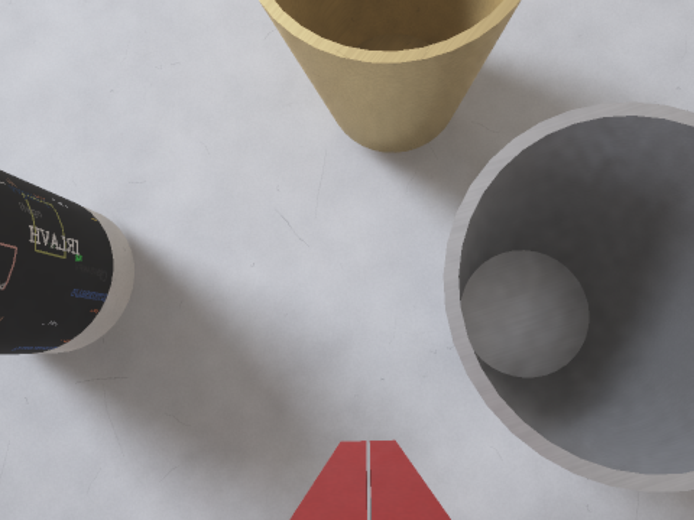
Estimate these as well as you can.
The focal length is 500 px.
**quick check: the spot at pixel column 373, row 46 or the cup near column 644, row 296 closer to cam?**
The cup near column 644, row 296

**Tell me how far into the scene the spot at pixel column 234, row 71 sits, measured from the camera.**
21.2 cm

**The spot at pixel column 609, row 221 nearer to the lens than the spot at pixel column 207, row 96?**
Yes

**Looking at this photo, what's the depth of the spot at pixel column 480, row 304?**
18.2 cm

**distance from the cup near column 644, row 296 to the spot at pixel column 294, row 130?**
14.1 cm

